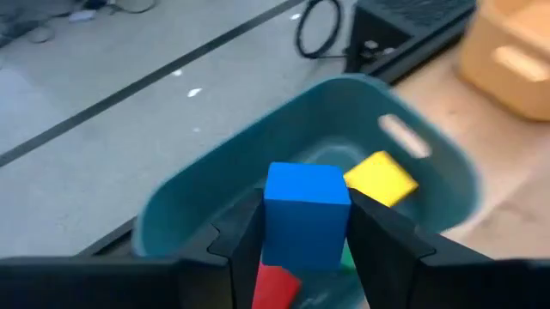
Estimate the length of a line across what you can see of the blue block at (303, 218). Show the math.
Actual size ≈ 2.8 cm
Opposite edges: (264, 217), (348, 221)
Size in the image = √((348 - 264)² + (221 - 217)²) = 84 px
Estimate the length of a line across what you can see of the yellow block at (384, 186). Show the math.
Actual size ≈ 3.0 cm
Opposite edges: (361, 161), (398, 201)
Size in the image = √((398 - 361)² + (201 - 161)²) = 54 px
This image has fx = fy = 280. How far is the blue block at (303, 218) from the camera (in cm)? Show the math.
Depth = focal length · actual size / size in the image = 280 · 2.8 / 84 = 9.3 cm
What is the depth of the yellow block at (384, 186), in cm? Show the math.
Depth = focal length · actual size / size in the image = 280 · 3.0 / 54 = 15.6 cm
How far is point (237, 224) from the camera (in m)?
0.07
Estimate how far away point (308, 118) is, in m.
0.17
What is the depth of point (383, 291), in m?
0.07
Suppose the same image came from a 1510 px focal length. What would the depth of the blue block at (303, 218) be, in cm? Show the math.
Depth = focal length · actual size / size in the image = 1510 · 2.8 / 84 = 50.3 cm
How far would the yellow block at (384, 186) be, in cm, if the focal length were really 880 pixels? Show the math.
Depth = focal length · actual size / size in the image = 880 · 3.0 / 54 = 48.9 cm
